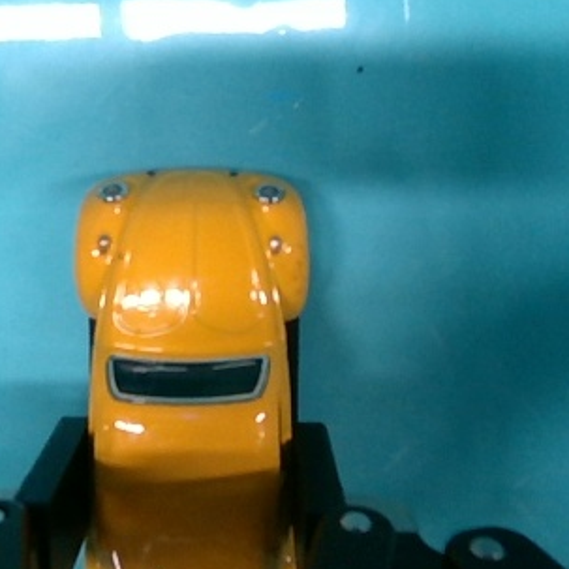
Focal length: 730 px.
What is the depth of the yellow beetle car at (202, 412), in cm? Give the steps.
True span: about 3.8 cm
Opposite edges: (89, 412), (293, 412)
Apparent span = 293 - 89 = 204 px
Distance from the camera = focal length * true span / apparent span = 730 * 3.8 / 204 = 13.6 cm
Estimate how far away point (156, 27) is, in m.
0.161
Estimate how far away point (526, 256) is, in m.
0.165
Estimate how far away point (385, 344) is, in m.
0.172
